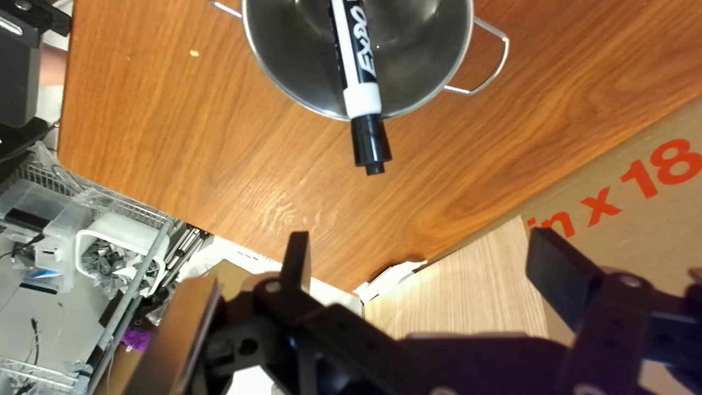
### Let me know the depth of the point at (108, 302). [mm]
~1591 mm.

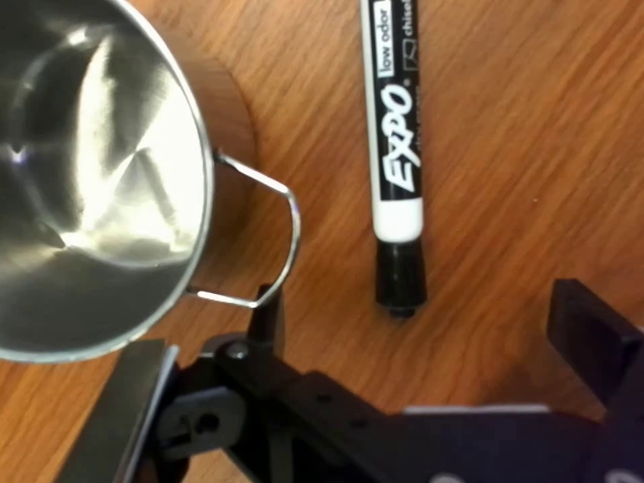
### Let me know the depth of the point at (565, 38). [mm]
~159 mm.

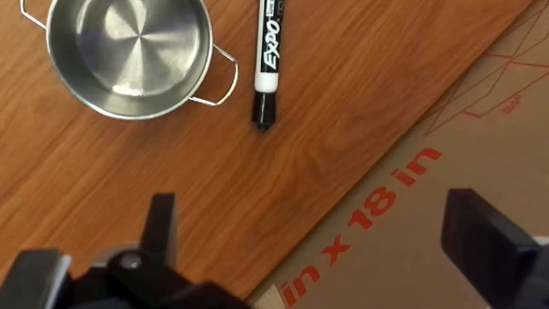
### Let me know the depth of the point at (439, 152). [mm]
~355 mm.

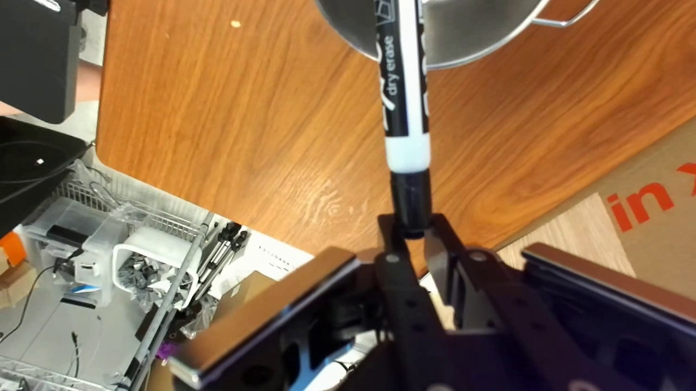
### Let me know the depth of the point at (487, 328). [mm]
~103 mm.

